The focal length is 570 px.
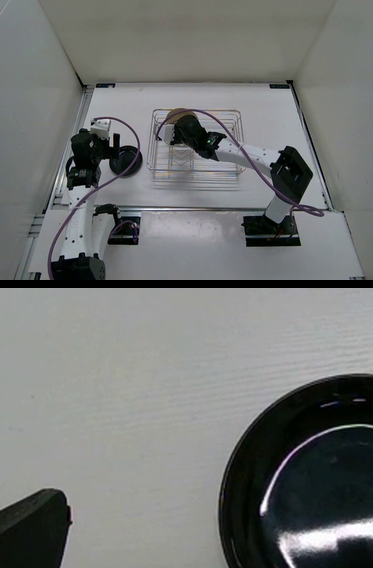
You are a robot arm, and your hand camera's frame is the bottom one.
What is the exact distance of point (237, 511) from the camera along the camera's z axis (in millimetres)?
317

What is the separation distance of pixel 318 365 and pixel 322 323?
27 mm

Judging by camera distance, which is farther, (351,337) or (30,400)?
(30,400)

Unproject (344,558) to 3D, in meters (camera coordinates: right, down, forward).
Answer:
(0.086, 0.071, 0.302)

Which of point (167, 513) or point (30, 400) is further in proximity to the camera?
point (30, 400)

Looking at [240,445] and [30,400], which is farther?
[30,400]

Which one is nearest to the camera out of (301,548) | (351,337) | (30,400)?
(301,548)

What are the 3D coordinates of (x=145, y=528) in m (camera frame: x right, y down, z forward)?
(-0.024, 0.060, 0.343)

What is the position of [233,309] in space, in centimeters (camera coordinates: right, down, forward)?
(3.0, -7.5, 35.9)

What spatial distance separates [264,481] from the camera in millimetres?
321

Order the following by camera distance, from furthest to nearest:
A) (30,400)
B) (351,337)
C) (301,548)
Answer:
(30,400) → (351,337) → (301,548)

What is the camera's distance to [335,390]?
0.313 meters

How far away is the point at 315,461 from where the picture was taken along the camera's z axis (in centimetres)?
31.8

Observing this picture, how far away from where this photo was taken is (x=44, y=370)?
38.7cm

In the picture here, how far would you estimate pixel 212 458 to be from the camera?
34.1 centimetres

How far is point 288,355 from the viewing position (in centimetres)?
34.2

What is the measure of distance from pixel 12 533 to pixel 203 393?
24.0cm

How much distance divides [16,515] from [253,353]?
24.4 cm

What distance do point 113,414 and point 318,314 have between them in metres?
0.141

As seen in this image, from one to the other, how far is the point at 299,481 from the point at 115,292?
176mm

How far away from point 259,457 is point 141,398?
88 millimetres

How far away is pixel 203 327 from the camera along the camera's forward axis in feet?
1.185

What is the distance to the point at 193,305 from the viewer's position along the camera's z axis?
0.366 metres
